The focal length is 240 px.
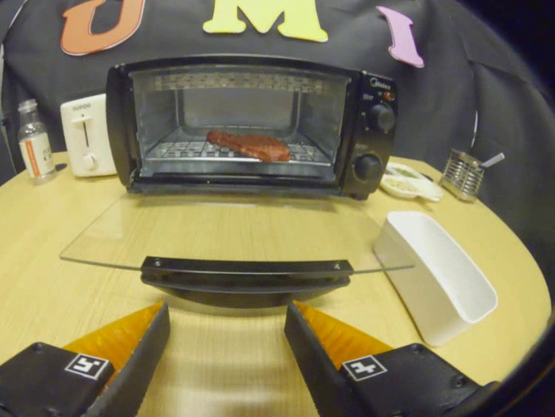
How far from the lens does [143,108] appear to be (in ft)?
0.768

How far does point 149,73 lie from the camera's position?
196mm

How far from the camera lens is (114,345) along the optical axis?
0.230ft

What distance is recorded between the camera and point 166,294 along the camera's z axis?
153mm

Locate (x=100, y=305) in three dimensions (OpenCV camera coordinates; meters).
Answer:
(-0.127, 0.084, 0.124)

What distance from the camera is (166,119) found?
0.337 m

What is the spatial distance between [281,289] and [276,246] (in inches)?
3.73

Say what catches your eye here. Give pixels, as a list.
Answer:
- wire rack (195, 151)

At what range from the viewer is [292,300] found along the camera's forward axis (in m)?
0.145

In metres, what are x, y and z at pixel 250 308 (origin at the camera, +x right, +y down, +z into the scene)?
(-0.016, 0.075, 0.144)

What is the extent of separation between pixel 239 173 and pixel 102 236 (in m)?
0.179

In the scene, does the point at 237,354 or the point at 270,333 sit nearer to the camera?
the point at 237,354

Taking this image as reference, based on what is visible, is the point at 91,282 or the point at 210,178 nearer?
the point at 91,282

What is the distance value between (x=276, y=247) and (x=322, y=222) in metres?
0.081

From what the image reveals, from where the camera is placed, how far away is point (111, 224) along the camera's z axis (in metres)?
0.216

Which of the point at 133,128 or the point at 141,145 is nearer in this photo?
the point at 133,128

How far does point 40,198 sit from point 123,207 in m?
0.189

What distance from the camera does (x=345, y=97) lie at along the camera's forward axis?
0.249 m
